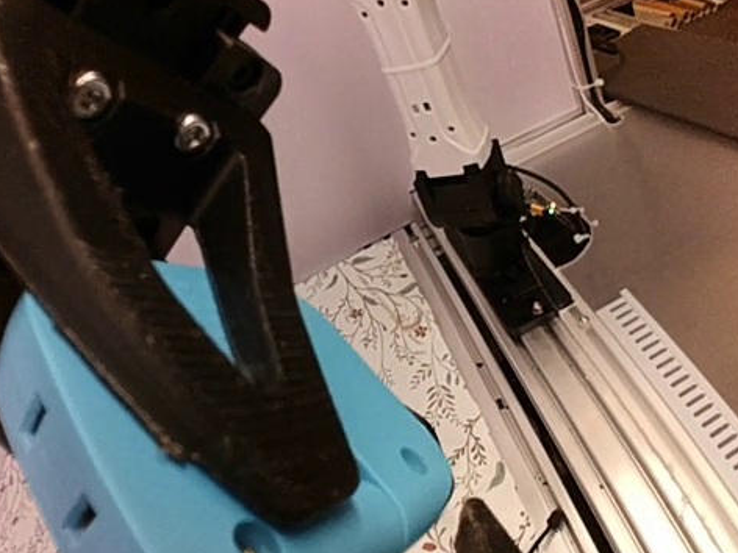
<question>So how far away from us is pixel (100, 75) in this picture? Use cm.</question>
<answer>I'd estimate 6.6 cm.</answer>
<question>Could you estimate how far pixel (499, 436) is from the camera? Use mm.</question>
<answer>Somewhere near 417 mm.</answer>
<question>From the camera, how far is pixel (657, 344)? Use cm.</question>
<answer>About 40.5 cm from the camera.</answer>
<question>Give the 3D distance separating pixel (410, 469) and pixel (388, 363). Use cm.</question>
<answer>Just about 45.2 cm.</answer>
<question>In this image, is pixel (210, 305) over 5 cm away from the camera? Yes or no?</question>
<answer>Yes</answer>
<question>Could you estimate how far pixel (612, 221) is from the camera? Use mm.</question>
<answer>Depth: 532 mm.</answer>
